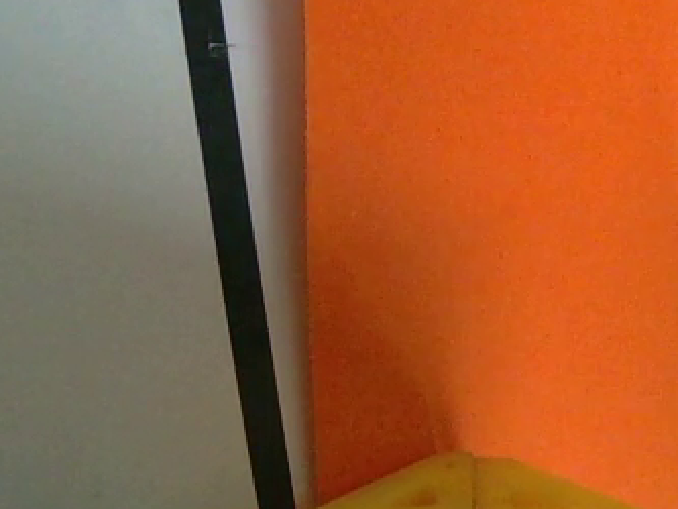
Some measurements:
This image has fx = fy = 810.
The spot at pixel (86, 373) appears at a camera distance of 2.8in.
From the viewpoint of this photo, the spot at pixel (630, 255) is 4.3in away.
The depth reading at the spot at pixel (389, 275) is 3.4in.
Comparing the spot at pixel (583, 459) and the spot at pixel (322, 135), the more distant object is the spot at pixel (583, 459).
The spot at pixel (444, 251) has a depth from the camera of 3.6in.
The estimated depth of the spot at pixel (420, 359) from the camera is 3.6in.
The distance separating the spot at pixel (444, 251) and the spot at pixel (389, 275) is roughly 0.3in.
